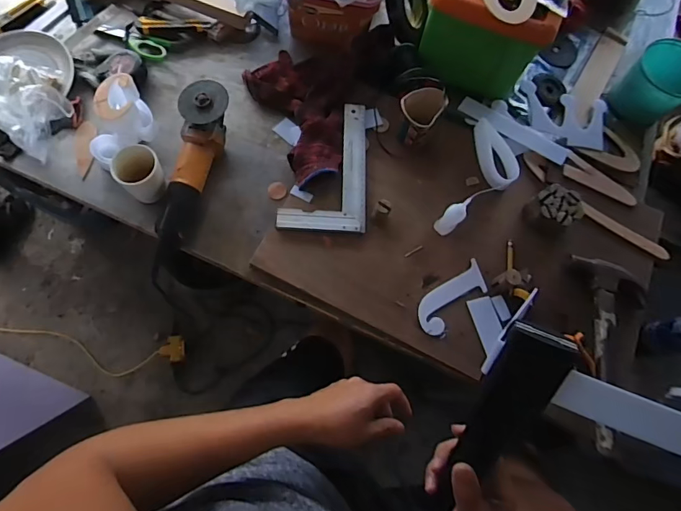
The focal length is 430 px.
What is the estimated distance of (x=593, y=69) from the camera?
2.909 feet

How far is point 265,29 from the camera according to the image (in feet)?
2.823

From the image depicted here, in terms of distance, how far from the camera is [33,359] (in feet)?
4.171

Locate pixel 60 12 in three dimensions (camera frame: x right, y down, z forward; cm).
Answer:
(-58.5, -50.7, 80.8)

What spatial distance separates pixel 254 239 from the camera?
2.375ft

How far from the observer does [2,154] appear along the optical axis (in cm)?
71.6

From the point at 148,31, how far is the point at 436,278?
733mm

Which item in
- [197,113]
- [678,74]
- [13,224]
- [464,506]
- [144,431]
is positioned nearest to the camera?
[144,431]

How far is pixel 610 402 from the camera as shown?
401 mm

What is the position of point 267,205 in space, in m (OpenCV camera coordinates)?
(-0.131, -0.090, 0.744)

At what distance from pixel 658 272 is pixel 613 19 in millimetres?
542

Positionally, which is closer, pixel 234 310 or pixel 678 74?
pixel 678 74

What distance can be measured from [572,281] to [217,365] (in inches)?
41.31

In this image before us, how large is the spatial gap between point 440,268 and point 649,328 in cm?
44.8

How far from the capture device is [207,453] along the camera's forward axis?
1.408 ft

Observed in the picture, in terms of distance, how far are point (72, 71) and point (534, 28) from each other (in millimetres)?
803

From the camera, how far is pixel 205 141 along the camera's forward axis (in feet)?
2.276

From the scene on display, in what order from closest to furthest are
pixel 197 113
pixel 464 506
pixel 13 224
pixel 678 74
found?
pixel 464 506, pixel 197 113, pixel 678 74, pixel 13 224

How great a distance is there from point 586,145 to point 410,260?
1.337 ft

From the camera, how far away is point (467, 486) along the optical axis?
0.439 m

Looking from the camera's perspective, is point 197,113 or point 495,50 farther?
point 495,50

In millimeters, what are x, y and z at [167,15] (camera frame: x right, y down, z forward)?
(-367, -511, 843)

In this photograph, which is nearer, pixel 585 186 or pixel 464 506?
pixel 464 506
